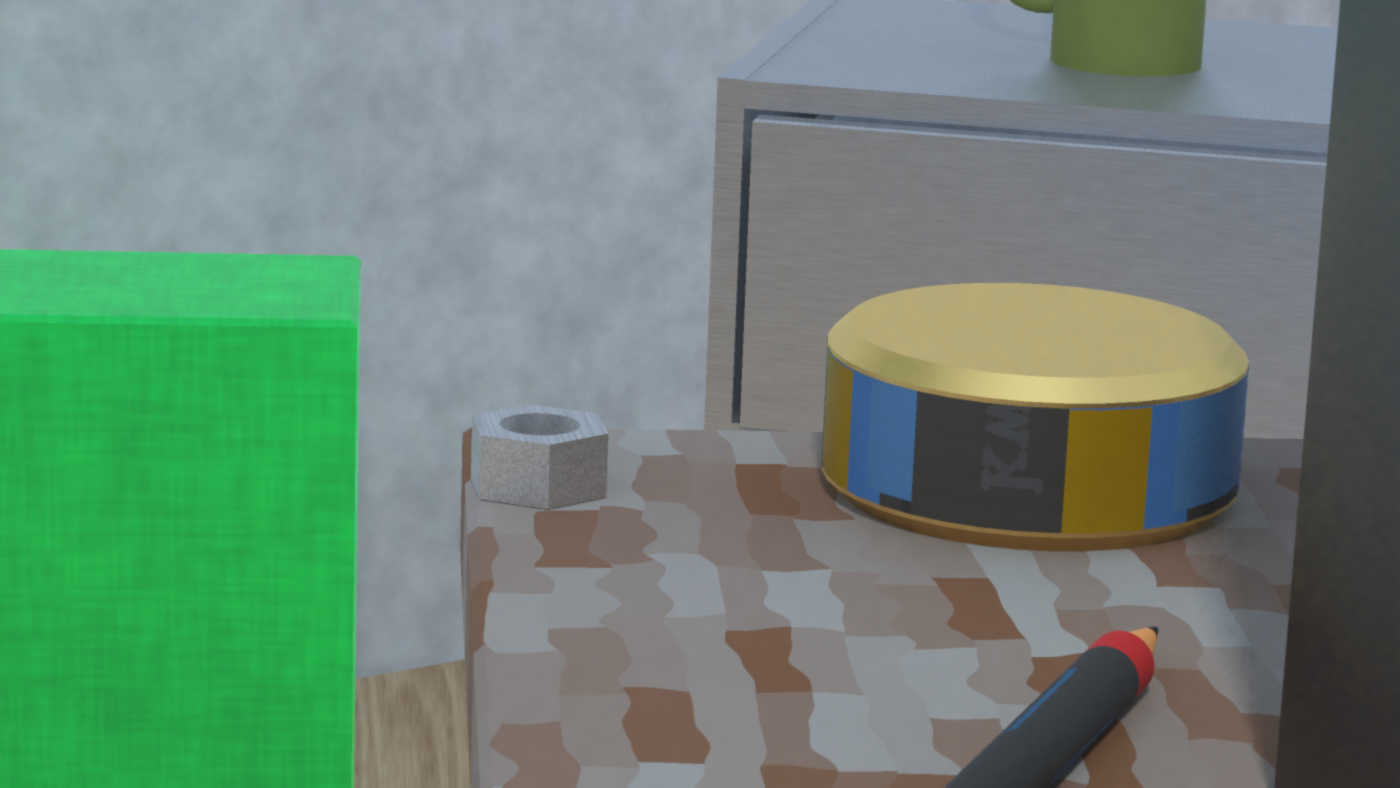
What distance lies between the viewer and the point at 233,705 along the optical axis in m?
2.309

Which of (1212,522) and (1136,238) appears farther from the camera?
(1136,238)

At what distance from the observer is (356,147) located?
115.81 inches

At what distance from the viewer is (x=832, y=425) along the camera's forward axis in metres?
0.733

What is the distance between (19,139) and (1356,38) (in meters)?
2.331

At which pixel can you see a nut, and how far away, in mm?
(539, 456), 722 mm

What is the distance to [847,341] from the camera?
2.392ft

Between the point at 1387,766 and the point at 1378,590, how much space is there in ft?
0.084

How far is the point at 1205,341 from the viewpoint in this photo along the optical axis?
0.733m

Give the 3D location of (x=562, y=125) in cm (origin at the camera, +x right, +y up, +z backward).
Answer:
(-11.5, 22.4, -304.4)

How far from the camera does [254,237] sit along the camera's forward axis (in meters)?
2.910

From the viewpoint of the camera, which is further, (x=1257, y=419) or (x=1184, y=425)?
(x=1257, y=419)

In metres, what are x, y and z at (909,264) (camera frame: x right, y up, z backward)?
(0.089, 0.055, -1.547)

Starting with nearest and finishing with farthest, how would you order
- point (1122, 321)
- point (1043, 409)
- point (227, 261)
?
point (1043, 409) → point (1122, 321) → point (227, 261)

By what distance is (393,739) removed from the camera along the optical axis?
9.613 ft

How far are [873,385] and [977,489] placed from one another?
0.030m

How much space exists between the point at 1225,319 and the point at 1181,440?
82.6 centimetres

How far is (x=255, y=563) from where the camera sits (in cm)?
228.5
